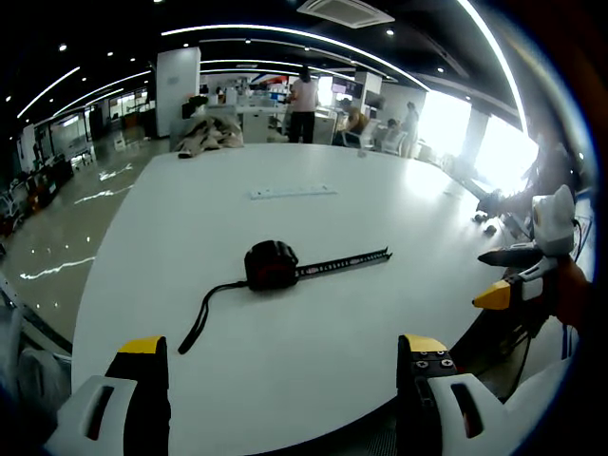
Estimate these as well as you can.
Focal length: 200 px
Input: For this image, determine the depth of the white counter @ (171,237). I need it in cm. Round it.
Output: 41 cm
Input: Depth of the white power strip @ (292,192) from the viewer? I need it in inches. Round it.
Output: 25 in
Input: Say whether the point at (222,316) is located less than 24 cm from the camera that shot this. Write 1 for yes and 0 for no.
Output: 0
